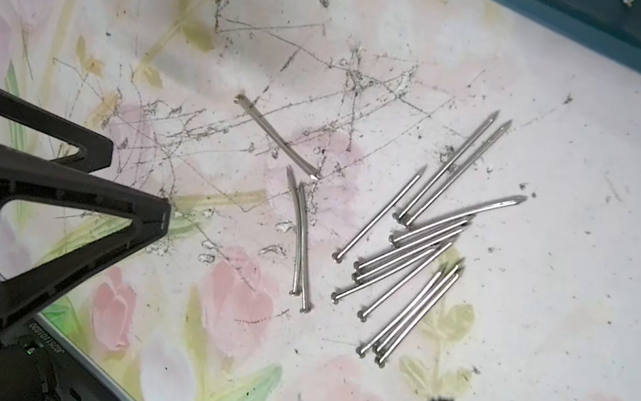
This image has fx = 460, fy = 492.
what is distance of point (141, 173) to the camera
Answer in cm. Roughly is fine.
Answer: 35cm.
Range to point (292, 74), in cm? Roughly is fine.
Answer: 27cm.
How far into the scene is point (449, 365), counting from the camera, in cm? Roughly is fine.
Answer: 25cm.
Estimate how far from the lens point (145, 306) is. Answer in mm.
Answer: 373mm.
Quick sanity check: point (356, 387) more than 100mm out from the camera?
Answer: Yes.
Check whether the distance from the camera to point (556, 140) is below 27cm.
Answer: Yes.
